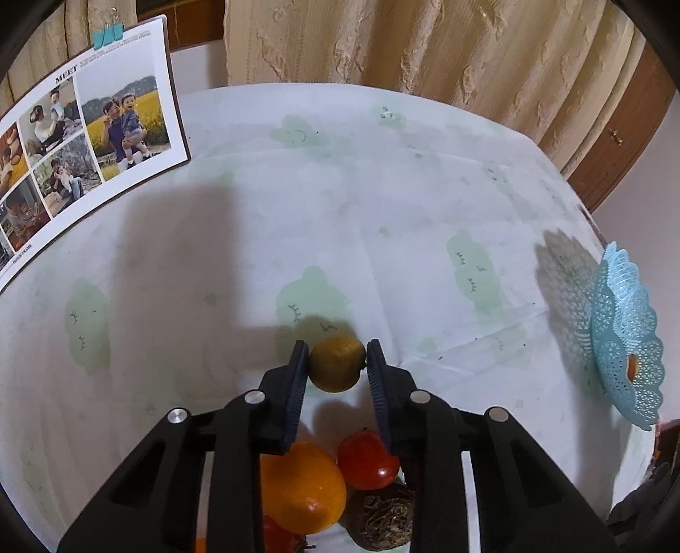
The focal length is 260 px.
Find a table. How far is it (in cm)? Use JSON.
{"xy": [383, 192], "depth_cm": 19.4}
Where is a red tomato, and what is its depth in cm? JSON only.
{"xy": [366, 460], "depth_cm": 8.8}
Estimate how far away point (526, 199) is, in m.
0.24
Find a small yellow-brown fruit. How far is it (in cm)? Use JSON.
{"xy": [336, 362], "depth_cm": 10.8}
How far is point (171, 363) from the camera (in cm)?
11.3
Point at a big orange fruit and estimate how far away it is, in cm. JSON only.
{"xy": [299, 493], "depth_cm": 7.1}
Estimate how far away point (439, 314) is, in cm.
15.2
